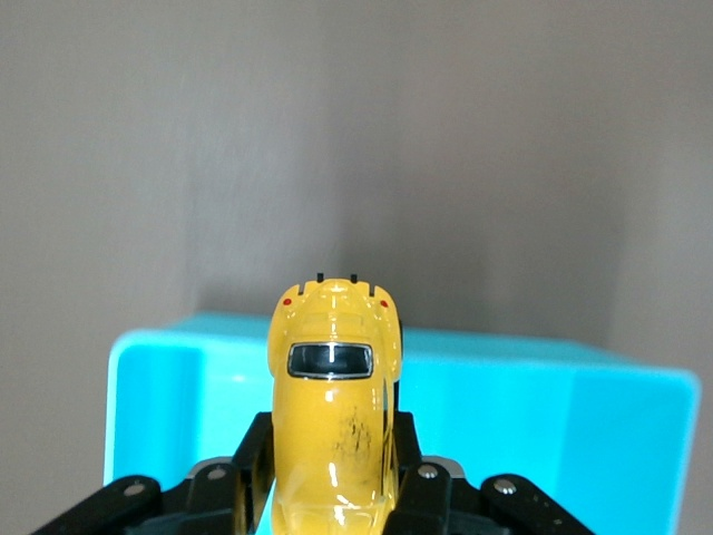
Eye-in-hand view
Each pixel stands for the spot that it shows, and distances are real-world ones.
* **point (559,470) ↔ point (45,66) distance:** 474 mm
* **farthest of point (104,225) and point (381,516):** point (104,225)
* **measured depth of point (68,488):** 307 mm
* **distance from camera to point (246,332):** 241 mm
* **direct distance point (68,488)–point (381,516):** 282 mm
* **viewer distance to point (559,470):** 347 mm
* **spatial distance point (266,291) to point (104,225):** 118 mm
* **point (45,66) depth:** 277 mm
